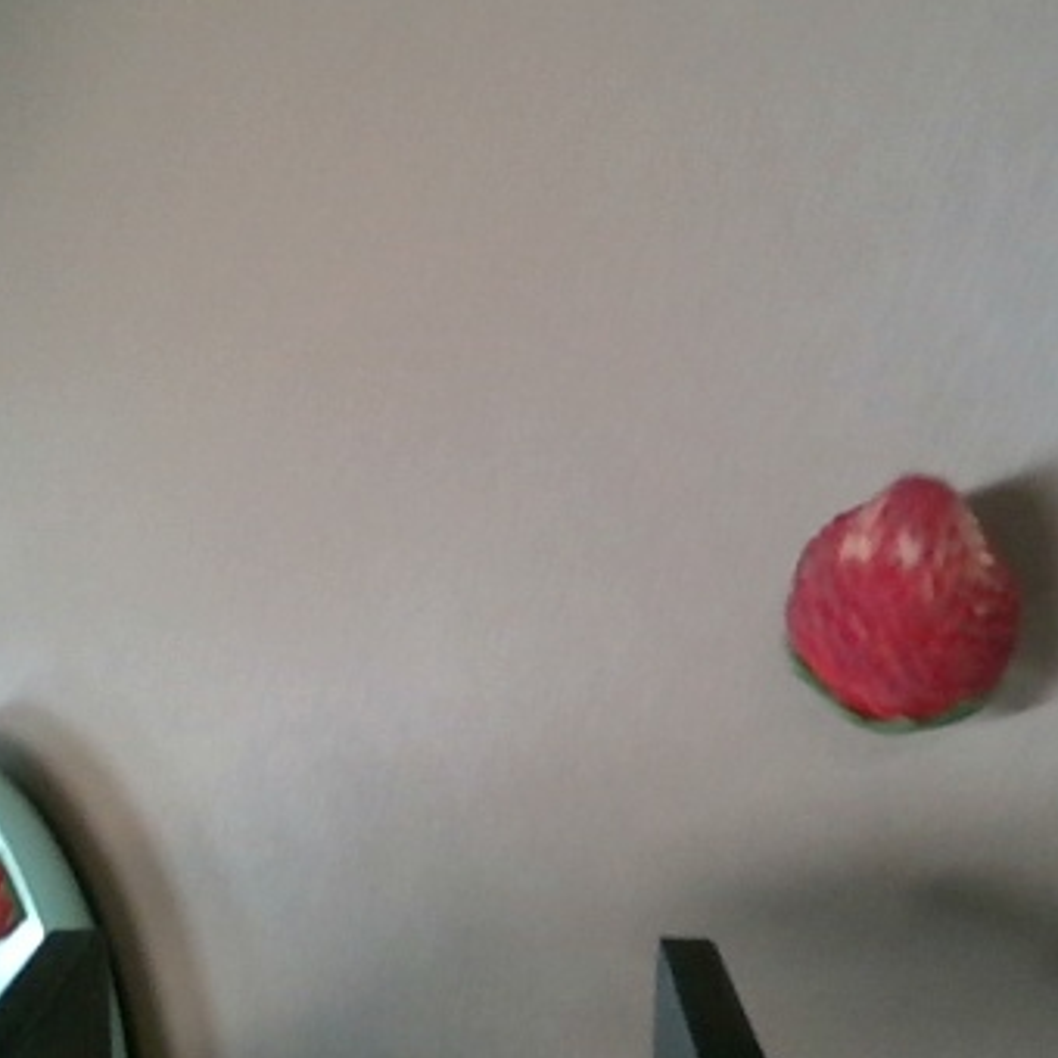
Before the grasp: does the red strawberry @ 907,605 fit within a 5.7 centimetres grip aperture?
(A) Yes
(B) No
(A)
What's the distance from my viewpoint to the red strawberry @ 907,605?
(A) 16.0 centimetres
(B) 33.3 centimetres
(A)
